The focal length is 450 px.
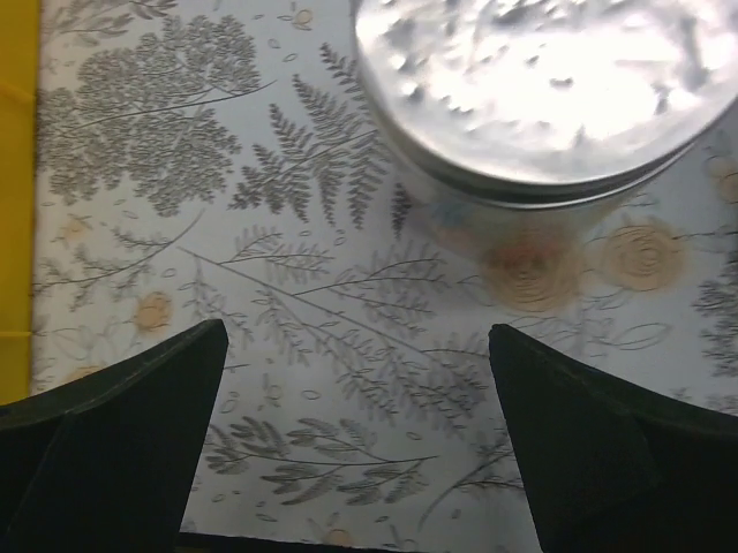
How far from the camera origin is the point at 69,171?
240mm

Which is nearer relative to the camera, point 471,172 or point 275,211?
point 471,172

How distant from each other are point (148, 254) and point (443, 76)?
0.591ft

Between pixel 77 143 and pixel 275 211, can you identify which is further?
pixel 77 143

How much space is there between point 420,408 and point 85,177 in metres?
0.207

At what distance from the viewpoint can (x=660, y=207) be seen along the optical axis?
174mm

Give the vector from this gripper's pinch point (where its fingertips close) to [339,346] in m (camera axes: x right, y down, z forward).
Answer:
(-0.007, 0.010, 0.047)

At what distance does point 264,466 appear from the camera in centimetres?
19.8

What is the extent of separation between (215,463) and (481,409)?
120mm

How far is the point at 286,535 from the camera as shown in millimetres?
192

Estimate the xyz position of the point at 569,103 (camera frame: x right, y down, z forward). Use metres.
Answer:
(0.041, -0.035, 0.088)

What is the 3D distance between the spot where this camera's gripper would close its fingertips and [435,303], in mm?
52

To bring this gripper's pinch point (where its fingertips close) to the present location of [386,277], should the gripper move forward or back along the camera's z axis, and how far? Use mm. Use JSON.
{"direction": "forward", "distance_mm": 46}

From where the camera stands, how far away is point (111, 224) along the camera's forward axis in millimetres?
230

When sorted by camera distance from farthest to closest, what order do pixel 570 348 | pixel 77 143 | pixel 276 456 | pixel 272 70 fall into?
pixel 77 143 > pixel 272 70 > pixel 276 456 > pixel 570 348

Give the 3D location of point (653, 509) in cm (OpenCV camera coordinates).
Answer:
(4.5, 3.5, 6.8)

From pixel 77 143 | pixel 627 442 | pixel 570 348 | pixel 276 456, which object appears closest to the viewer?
pixel 627 442

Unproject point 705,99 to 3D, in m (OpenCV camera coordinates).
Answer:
(0.064, -0.033, 0.082)

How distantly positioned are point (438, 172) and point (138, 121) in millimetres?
199

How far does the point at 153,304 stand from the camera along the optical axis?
0.219 m

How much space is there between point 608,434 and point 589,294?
4.29 inches

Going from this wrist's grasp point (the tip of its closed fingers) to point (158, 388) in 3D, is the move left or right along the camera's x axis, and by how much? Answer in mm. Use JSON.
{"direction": "left", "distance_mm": 45}

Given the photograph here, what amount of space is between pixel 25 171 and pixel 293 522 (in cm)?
22.4

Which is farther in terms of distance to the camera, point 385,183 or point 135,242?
point 135,242

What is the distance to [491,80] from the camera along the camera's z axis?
0.092 m

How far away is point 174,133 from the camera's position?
0.746 ft

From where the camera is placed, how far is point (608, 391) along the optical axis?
8.9cm
